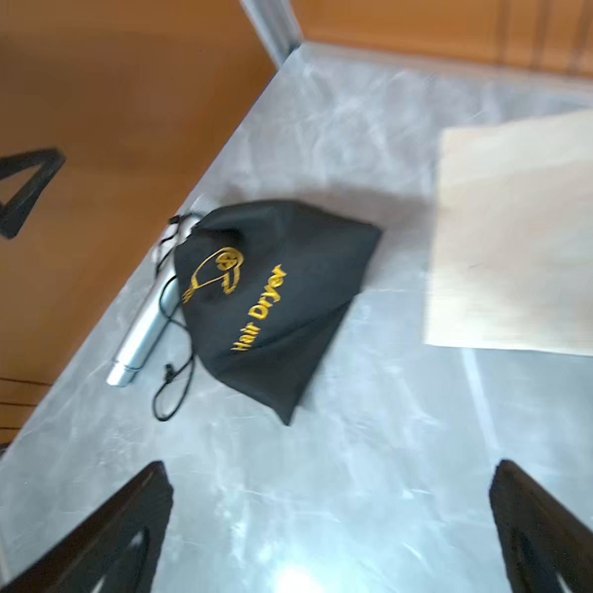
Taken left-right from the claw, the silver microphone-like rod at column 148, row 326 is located 0.214 m to the left.
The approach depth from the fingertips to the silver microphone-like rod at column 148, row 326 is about 0.262 m.
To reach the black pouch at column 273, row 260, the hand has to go left.
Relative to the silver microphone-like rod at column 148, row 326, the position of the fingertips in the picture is lower.
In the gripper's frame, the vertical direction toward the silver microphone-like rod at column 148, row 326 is down.
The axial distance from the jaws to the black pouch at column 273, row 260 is 0.197 m.
